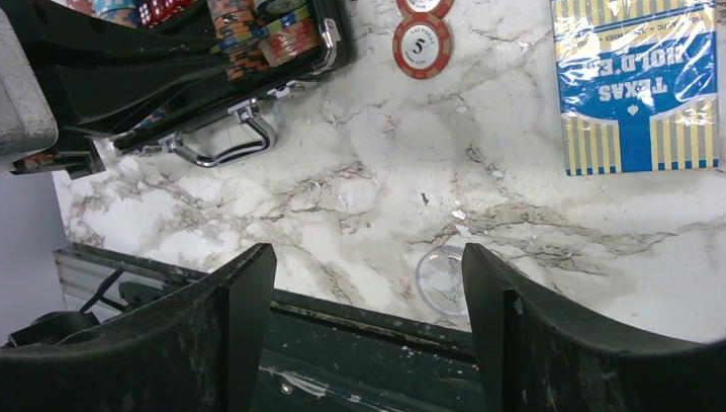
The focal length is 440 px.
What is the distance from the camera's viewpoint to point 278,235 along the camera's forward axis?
390 mm

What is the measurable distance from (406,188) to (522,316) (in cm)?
22.1

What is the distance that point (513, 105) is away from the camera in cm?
24.9

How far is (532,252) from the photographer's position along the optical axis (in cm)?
26.2

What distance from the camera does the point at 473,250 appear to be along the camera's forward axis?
13.5cm

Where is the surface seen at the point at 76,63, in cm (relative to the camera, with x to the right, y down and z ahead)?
(-12.1, -6.0, 18.9)

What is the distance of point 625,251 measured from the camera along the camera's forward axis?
0.232m

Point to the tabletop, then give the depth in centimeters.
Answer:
(359, 184), 32.6 centimeters

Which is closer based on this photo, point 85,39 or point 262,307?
point 262,307

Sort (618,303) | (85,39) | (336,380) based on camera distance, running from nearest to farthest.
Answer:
(85,39) < (618,303) < (336,380)

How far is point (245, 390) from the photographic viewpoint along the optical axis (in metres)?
0.120

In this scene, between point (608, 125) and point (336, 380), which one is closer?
point (608, 125)

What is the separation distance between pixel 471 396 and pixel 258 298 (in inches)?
9.31

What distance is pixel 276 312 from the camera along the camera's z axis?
421 millimetres

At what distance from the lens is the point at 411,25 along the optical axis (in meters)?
0.267

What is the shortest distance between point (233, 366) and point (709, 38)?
0.218 m

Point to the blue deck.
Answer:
(638, 80)

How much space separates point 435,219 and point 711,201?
152mm

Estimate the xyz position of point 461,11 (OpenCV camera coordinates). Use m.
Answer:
(0.058, -0.115, 0.253)
